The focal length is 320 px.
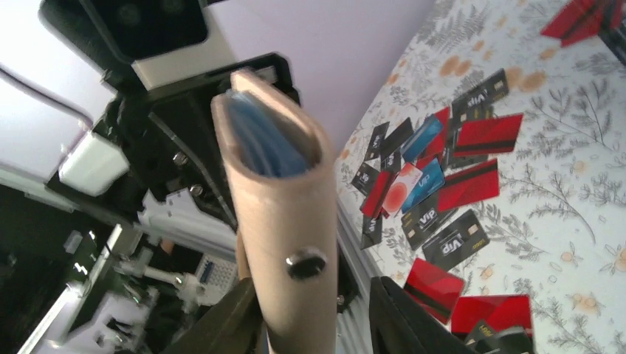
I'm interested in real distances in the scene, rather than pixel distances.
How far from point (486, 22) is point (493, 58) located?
9.4cm

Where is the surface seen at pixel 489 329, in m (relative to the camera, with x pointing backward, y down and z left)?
(-0.304, 0.145, -0.170)

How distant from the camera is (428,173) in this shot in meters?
0.48

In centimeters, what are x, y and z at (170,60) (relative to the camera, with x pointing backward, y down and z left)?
(-16.1, -6.1, 7.4)

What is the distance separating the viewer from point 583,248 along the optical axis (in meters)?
0.27

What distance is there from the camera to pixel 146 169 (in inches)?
7.11

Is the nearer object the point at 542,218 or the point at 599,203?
the point at 599,203

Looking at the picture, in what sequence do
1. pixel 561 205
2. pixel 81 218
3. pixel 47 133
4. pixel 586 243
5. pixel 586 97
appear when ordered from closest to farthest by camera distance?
pixel 586 243 → pixel 561 205 → pixel 586 97 → pixel 47 133 → pixel 81 218

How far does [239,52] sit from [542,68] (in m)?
0.56

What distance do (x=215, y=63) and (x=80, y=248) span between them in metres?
0.99

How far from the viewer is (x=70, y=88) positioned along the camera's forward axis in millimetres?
661

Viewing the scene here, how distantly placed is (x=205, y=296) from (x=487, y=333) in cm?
99.7

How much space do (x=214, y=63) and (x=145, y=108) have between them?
0.144 feet

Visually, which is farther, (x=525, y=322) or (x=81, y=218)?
(x=81, y=218)

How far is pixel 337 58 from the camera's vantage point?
73.9cm

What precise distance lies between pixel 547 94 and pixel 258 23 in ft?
1.82

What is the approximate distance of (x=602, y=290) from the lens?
0.802ft

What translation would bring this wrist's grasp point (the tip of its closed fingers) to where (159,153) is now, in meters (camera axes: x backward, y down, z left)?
(-0.085, -0.049, 0.091)

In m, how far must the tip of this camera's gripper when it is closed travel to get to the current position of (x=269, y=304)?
0.03

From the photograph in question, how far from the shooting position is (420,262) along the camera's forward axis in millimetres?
418

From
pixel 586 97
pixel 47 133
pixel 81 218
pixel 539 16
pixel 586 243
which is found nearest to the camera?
pixel 586 243

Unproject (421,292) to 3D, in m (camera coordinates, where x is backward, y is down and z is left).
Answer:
(-0.396, 0.141, -0.134)

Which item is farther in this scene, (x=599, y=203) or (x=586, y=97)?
(x=586, y=97)

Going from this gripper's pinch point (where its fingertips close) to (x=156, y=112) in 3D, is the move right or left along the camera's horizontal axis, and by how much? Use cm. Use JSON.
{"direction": "left", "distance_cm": 7.6}

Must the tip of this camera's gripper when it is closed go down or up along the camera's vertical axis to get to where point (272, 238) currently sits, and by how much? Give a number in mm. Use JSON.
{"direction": "up", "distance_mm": 23}

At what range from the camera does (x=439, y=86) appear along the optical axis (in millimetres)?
548

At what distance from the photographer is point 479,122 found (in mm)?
430
